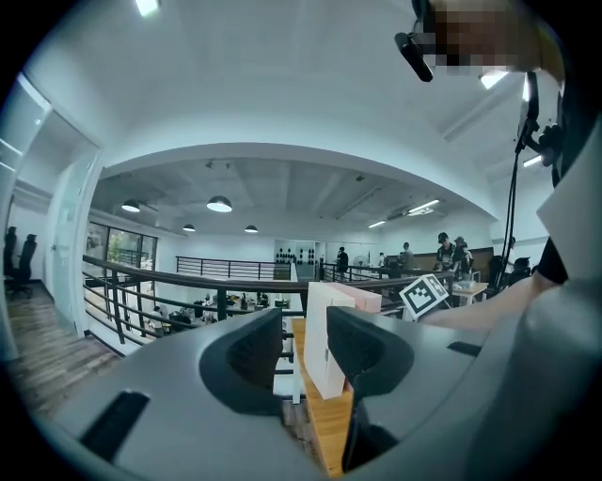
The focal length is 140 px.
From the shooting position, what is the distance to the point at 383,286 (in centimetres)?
110.1

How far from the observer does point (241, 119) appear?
1.07 m

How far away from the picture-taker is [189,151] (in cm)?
101.4

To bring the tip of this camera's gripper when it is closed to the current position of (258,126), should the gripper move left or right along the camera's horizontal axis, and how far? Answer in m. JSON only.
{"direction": "left", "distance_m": 0.410}

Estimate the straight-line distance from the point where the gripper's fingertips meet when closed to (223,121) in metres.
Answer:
1.70

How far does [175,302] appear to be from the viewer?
87.7 cm

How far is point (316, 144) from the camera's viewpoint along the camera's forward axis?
3.684 feet

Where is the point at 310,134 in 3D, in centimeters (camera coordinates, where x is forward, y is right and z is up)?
(113.4, 8.2, 95.7)

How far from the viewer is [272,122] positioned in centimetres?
110.3

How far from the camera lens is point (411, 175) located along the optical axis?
1300 mm

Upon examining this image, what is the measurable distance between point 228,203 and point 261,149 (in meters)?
1.80

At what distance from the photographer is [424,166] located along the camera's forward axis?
1.35 m

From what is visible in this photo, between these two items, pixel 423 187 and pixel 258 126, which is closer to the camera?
pixel 258 126

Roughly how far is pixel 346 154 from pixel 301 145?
1.375 ft

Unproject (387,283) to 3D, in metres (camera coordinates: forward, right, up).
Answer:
(1.113, 0.747, -0.391)

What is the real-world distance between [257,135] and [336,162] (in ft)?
2.54

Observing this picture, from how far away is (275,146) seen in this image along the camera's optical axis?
3.576 feet

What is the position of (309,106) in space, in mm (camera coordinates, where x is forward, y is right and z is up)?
(1201, 86, 1427)

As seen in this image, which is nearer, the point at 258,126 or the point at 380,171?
the point at 258,126

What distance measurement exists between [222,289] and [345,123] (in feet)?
6.35

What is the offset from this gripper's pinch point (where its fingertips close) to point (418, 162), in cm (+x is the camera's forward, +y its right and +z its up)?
(122.3, 141.4, 98.6)

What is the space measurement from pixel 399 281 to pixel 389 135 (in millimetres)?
1651

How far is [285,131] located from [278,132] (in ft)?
0.20
